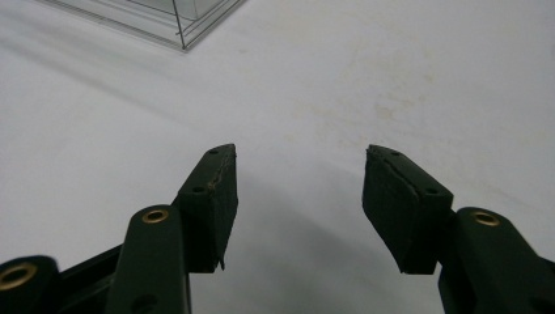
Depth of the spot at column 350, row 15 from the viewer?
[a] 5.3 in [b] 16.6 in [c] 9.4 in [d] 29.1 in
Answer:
c
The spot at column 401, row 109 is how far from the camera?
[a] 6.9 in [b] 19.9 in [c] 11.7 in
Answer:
a
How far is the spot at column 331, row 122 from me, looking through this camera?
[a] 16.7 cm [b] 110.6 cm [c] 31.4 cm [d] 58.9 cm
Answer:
a
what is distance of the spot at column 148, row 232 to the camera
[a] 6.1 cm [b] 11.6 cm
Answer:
a
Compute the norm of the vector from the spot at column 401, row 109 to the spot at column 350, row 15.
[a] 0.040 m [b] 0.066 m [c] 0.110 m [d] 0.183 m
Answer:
c
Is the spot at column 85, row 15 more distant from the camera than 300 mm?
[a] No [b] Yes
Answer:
a
